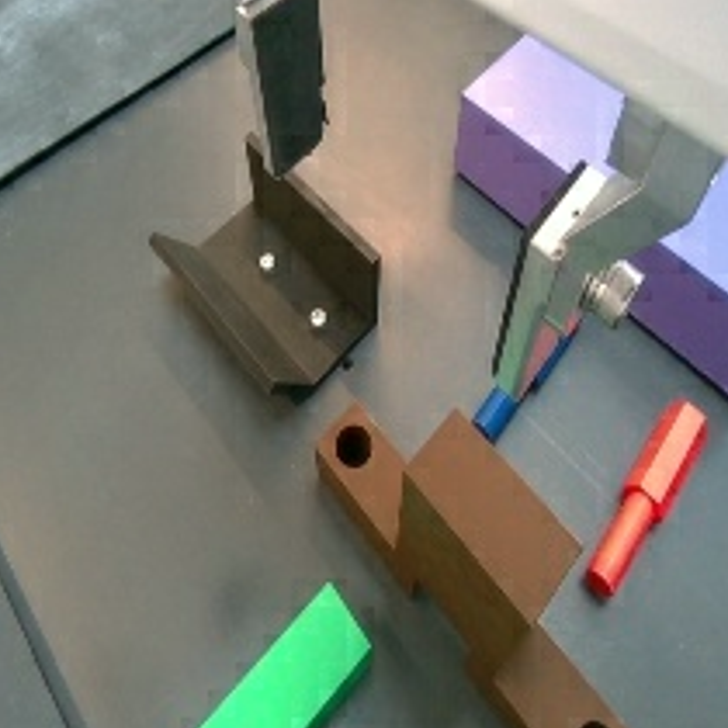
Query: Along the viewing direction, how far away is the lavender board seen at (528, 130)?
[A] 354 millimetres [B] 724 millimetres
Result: [A]
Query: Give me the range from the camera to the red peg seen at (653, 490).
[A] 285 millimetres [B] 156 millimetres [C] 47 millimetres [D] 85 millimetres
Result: [A]
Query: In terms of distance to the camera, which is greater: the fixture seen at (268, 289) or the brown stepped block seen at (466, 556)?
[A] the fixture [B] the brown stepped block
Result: [A]
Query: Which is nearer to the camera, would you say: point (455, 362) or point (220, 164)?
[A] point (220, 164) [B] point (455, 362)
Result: [B]
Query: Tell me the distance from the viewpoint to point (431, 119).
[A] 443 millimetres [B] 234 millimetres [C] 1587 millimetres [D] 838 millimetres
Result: [A]
